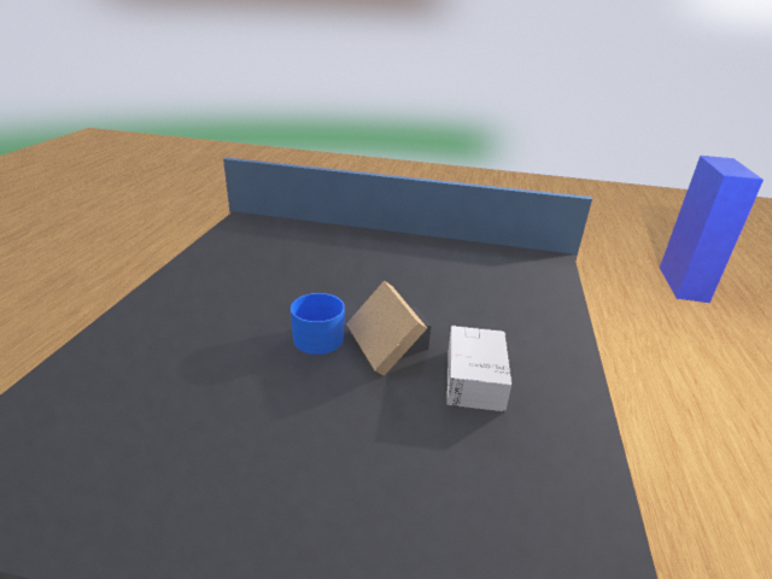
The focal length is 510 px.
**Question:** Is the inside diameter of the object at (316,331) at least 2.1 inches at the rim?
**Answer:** yep

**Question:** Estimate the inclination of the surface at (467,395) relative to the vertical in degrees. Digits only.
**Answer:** 0

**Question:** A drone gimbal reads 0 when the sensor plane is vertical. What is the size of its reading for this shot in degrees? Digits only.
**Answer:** 31

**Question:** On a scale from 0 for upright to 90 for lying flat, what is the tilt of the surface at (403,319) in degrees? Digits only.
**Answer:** 43

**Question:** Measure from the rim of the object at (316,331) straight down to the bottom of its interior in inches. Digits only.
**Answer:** 3.0

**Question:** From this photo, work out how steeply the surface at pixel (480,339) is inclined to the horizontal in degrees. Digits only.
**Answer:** 0

